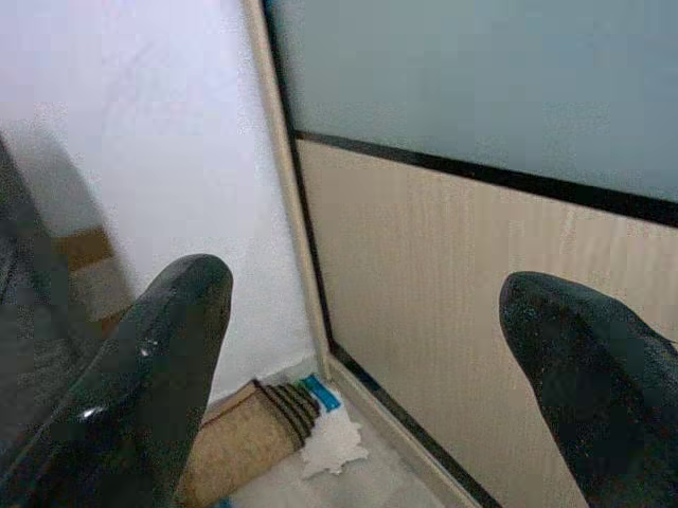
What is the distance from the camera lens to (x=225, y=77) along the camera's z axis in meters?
0.871

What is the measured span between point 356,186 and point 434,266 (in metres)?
0.216

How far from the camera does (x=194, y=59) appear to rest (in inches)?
32.72

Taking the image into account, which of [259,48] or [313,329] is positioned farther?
[313,329]

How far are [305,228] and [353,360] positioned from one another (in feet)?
1.137

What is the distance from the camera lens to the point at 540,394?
8.6cm

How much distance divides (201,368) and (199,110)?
880 millimetres

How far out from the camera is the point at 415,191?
61.0 centimetres

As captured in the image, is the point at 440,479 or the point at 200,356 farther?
the point at 440,479

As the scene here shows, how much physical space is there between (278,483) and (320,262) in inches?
19.47

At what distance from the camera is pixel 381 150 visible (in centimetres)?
65.8

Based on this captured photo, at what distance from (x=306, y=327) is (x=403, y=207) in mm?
605

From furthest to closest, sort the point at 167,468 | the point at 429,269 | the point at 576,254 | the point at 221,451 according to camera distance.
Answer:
the point at 221,451 → the point at 429,269 → the point at 576,254 → the point at 167,468

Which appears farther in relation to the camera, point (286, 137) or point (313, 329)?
point (313, 329)

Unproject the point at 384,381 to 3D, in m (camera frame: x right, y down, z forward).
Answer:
(0.089, 0.279, 0.944)

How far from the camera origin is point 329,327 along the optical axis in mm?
1132

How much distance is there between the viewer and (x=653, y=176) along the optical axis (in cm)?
34.5

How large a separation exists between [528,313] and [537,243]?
1.328ft

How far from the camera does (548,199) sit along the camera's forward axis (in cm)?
42.8

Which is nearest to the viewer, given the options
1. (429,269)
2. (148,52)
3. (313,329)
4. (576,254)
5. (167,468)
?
(167,468)

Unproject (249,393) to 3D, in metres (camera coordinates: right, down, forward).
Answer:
(-0.228, 0.338, 1.047)

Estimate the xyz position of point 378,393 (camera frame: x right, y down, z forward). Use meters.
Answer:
(0.081, 0.321, 0.996)

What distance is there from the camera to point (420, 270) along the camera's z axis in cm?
66.6
